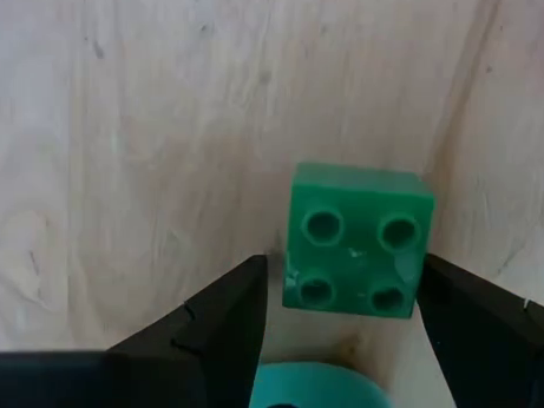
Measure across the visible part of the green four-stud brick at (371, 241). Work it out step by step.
True span: about 3.0 cm
Edge pixels: (287, 233), (426, 247)
Span in pixels = sqrt((426 - 287)^2 + (247 - 233)^2) = 140 px
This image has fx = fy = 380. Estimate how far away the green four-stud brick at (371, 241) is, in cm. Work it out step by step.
Depth = focal length * true span / span in pixels = 380 * 3.0 / 140 = 8.1 cm
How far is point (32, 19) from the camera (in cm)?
8.8
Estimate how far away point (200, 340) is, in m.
0.061
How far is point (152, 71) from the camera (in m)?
0.091
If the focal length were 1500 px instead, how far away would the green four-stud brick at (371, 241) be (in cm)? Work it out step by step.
Depth = focal length * true span / span in pixels = 1500 * 3.0 / 140 = 32.1 cm
